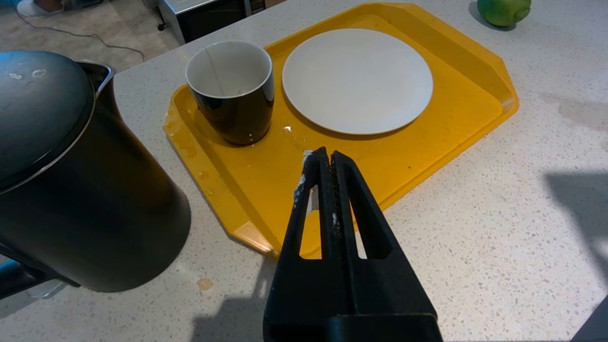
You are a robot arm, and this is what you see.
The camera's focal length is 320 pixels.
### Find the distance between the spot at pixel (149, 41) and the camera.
189.6 centimeters.

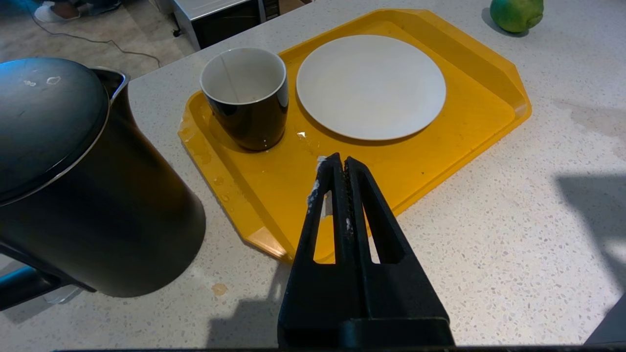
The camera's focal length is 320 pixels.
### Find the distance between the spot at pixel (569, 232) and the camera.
34.5 centimeters.

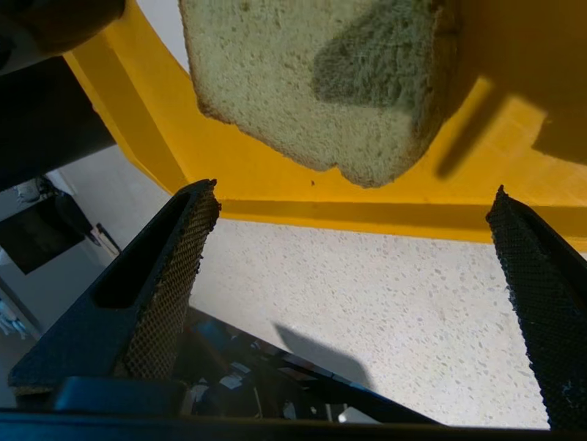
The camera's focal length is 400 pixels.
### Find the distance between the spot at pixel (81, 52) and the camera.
29.5 centimeters.

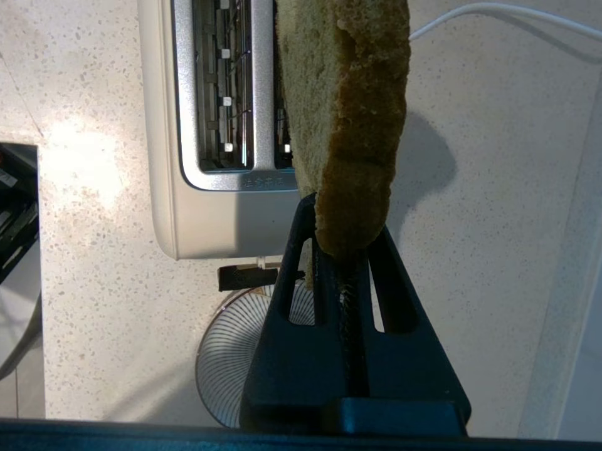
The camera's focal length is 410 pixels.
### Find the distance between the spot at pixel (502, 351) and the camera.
53.7 centimeters.

